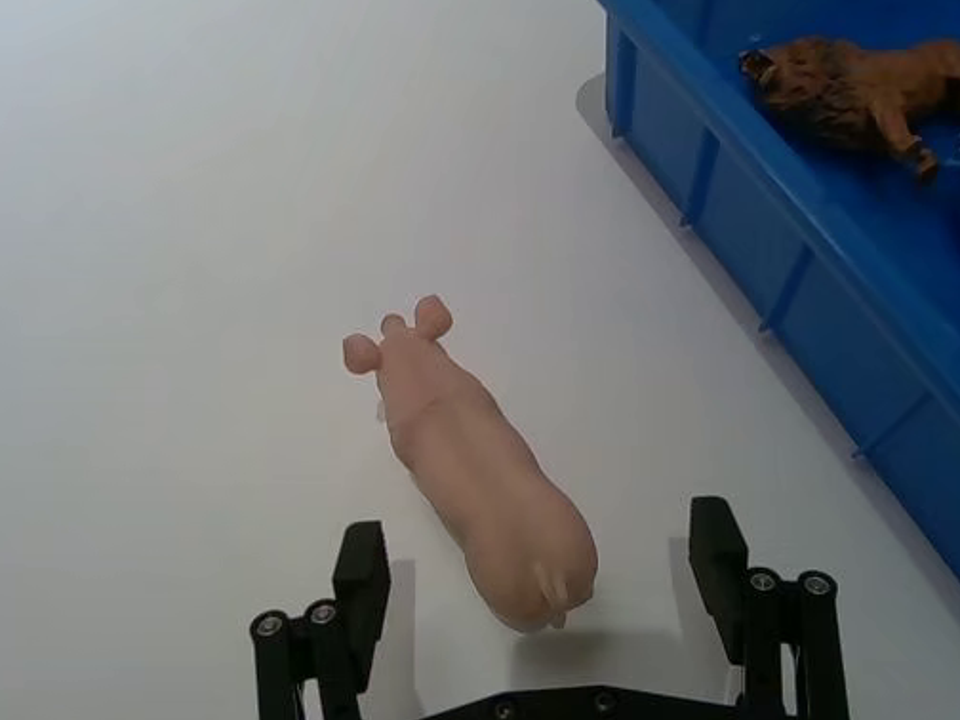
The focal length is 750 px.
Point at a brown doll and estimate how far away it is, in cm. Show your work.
Location: (520, 532)
Opposite edges: (426, 498), (523, 440)
Apparent size = √((523 − 426)² + (498 − 440)²) = 113 px
Real size ≈ 2.6 cm
Depth = focal length × real size / apparent size = 750 × 2.6 / 113 = 17.3 cm
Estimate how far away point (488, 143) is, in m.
0.287
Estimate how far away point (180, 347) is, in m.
0.249
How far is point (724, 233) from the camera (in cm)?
23.9
